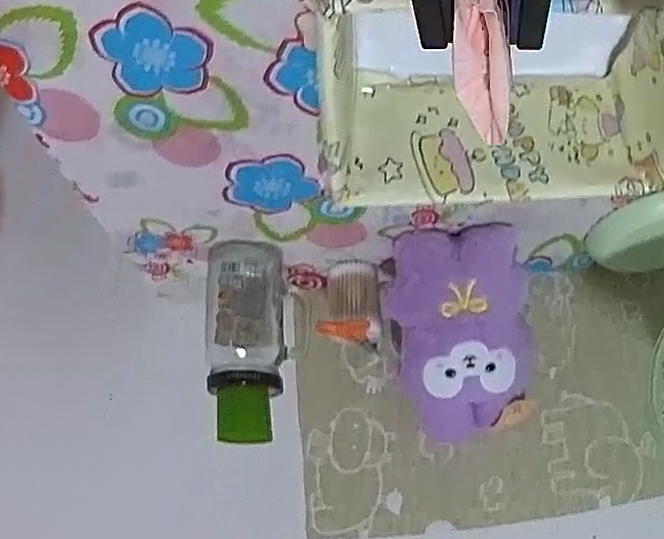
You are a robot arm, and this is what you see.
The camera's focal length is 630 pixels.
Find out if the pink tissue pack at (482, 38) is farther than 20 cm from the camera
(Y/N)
N
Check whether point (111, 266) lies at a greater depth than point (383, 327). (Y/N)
Y
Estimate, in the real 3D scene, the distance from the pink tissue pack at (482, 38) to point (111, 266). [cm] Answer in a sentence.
In the real scene, the pink tissue pack at (482, 38) and point (111, 266) are separated by 73.9 cm, point to point.
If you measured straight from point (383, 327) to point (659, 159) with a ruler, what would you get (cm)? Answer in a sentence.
Measured in 3D, the distance from point (383, 327) to point (659, 159) is 38.1 cm.
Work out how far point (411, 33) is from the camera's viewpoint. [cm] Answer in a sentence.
From the lens, point (411, 33) is about 33.9 cm away.
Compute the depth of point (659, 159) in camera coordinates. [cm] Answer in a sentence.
The distance from the camera to point (659, 159) is 32.1 cm.
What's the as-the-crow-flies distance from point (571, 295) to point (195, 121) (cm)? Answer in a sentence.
distance from point (571, 295) to point (195, 121) is roughly 48.2 cm
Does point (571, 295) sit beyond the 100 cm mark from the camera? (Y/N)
N
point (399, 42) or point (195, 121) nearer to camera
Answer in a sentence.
Looking at point (399, 42) and point (195, 121), what sits nearer the lens is point (399, 42).
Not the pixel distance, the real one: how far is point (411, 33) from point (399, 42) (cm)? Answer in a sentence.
distance from point (411, 33) to point (399, 42) is roughly 1.1 cm
